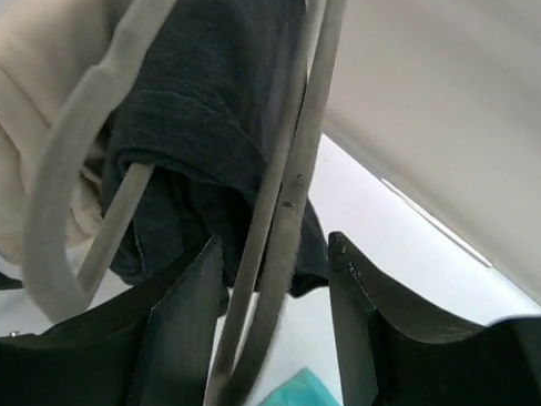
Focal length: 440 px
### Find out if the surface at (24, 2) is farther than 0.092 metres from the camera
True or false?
true

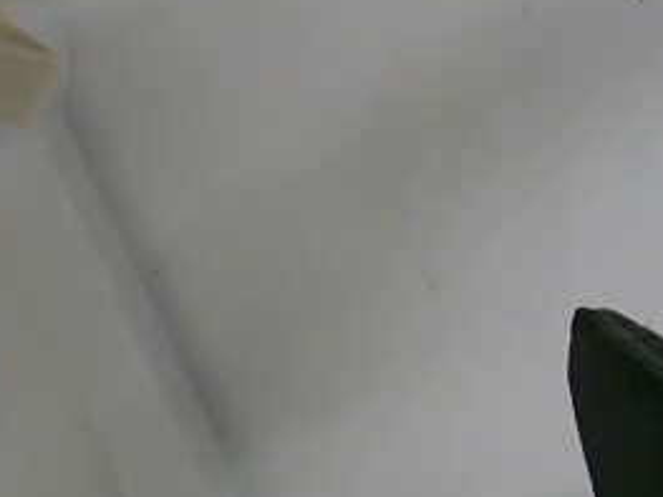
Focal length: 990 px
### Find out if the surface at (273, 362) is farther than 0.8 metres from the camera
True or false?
false

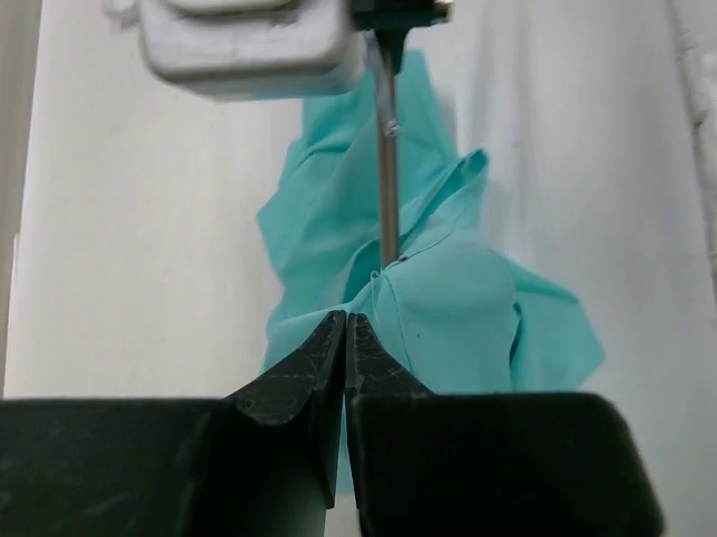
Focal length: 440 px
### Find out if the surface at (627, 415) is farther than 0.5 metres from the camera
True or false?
false

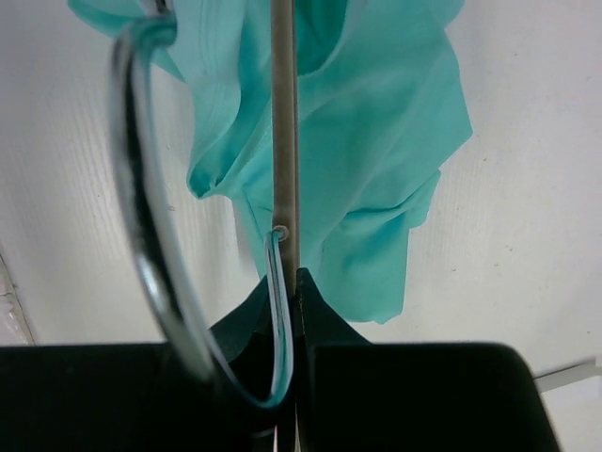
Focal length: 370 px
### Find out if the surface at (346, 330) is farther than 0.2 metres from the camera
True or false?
false

